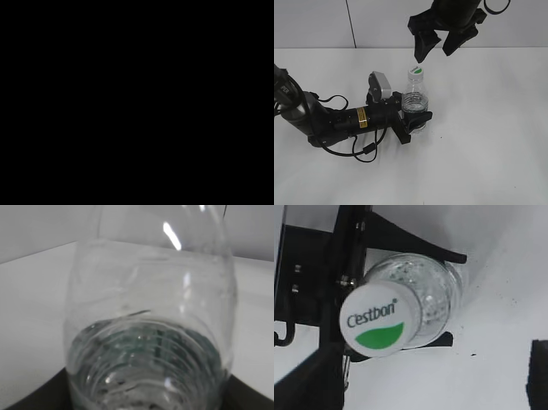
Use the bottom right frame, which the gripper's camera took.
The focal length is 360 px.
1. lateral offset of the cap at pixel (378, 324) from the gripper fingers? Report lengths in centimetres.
Approximately 2.3 centimetres left.
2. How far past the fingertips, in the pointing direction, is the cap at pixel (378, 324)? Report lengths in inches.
About 1.2 inches, forward only.
